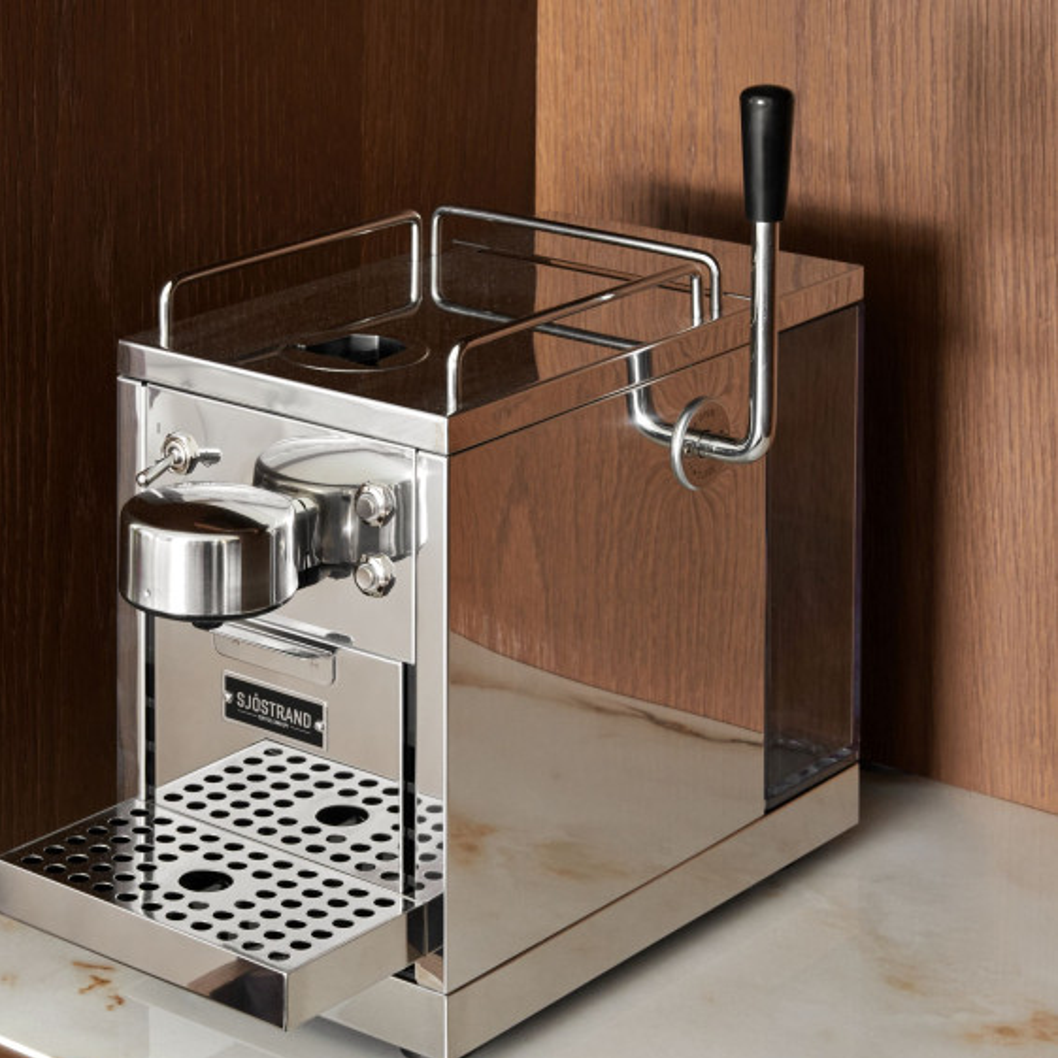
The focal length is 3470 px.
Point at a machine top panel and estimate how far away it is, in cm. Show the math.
Location: (461, 321)
Edges: (121, 349), (857, 287)
Apparent size = √((857 - 121)² + (349 - 287)²) = 739 px
Physical size ≈ 30.3 cm
Distance = focal length · physical size / apparent size = 3470 · 30.3 / 739 = 142.3 cm
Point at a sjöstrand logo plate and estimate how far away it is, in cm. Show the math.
Location: (274, 710)
Edges: (223, 691), (325, 730)
Apparent size = √((325 - 223)² + (730 - 691)²) = 109 px
Physical size ≈ 4.4 cm
Distance = focal length · physical size / apparent size = 3470 · 4.4 / 109 = 140.1 cm
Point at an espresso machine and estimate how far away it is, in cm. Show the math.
Location: (472, 615)
Edges: (185, 985), (789, 95)
Apparent size = √((789 - 185)² + (985 - 95)²) = 1076 px
Physical size ≈ 43.2 cm
Distance = focal length · physical size / apparent size = 3470 · 43.2 / 1076 = 139.3 cm
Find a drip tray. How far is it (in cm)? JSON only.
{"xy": [210, 911], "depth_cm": 134.6}
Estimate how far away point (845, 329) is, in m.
1.523
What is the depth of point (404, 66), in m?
1.636
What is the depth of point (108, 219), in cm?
149.2
